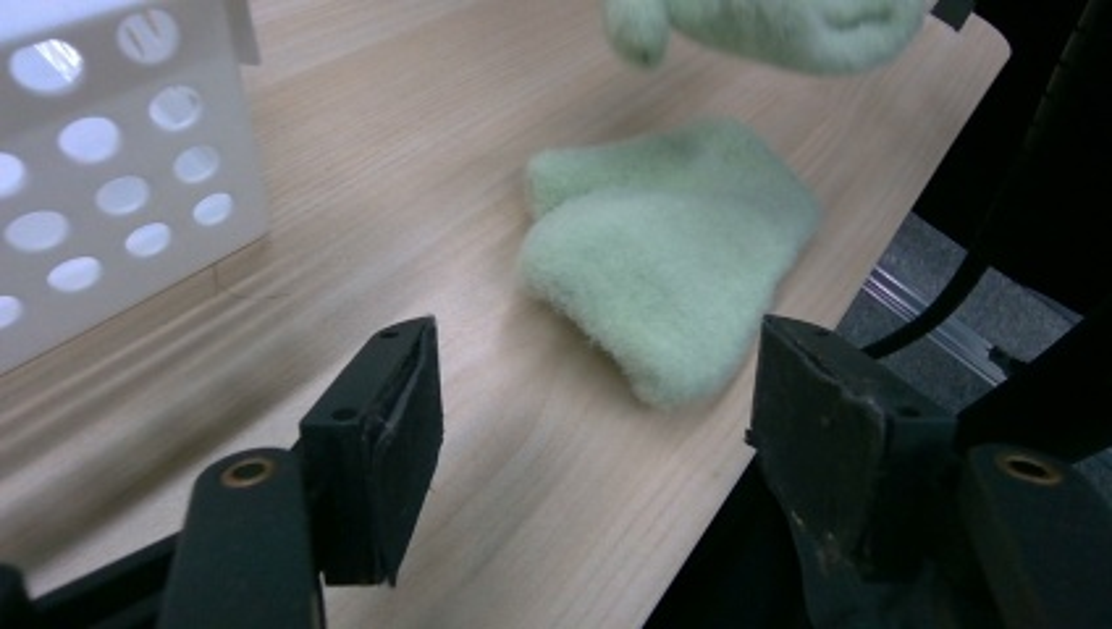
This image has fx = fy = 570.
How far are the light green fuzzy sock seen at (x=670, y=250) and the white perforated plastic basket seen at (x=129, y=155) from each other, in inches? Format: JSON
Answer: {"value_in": 4.8}
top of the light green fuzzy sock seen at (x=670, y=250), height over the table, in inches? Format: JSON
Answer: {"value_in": 1.1}
